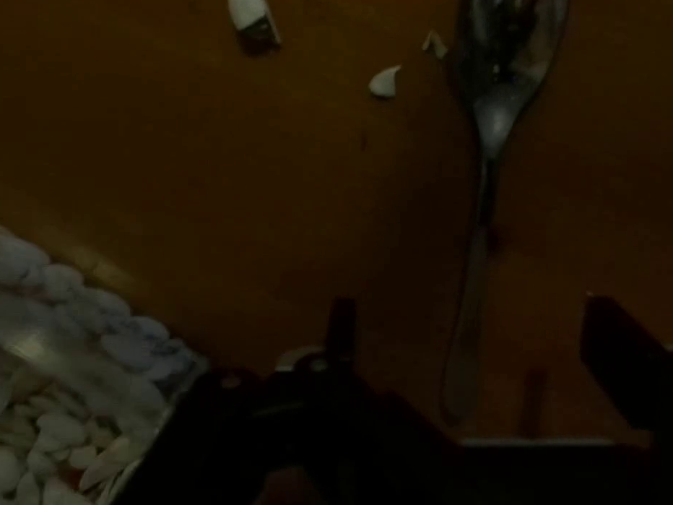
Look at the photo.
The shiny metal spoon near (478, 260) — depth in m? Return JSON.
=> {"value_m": 0.188}
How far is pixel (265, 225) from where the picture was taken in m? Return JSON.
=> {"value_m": 0.203}
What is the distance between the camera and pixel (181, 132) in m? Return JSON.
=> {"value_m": 0.196}
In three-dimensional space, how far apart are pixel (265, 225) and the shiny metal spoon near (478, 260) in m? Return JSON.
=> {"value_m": 0.080}
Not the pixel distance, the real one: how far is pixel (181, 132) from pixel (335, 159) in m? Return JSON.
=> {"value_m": 0.056}
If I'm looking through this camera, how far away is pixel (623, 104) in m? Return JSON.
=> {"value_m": 0.167}
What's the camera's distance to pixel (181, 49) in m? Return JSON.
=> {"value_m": 0.186}
